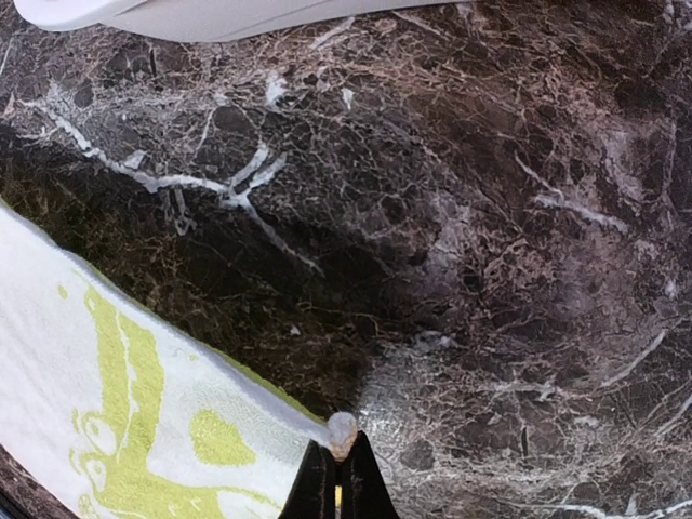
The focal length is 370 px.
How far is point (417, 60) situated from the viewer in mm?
131

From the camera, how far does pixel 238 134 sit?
0.145 metres

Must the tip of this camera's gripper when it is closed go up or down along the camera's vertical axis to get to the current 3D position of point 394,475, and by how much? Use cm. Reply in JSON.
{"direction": "down", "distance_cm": 4.6}

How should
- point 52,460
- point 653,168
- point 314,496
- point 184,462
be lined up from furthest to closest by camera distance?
point 52,460 → point 184,462 → point 653,168 → point 314,496

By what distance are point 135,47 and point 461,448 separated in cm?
24.8

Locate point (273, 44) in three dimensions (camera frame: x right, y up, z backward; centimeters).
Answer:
(-2.7, 9.2, -13.9)

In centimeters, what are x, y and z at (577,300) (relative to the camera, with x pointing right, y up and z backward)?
(9.9, -1.6, -12.9)

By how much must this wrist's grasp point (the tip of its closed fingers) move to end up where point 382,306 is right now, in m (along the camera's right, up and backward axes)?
(0.018, 0.034, -0.049)

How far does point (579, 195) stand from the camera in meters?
0.126

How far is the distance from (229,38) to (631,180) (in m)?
0.184

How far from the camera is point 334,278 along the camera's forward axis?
0.144m

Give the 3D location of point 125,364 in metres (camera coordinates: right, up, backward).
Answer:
(-0.102, -0.051, -0.156)

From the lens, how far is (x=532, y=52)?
12.2cm

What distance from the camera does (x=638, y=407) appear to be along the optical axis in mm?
127

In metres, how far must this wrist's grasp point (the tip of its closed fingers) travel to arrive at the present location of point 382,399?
0.056

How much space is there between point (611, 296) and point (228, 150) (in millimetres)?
174

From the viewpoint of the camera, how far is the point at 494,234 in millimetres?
133

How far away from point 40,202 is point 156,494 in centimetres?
17.9

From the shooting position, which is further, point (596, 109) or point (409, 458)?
point (409, 458)

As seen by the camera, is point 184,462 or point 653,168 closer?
point 653,168

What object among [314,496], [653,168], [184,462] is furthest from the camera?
[184,462]

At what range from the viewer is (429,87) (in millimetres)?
131

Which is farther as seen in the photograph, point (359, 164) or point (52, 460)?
point (52, 460)

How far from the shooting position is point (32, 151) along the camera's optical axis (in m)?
0.165

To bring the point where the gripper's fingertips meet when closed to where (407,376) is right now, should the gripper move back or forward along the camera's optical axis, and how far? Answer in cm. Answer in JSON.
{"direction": "forward", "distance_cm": 5.0}

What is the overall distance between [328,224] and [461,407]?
0.307ft
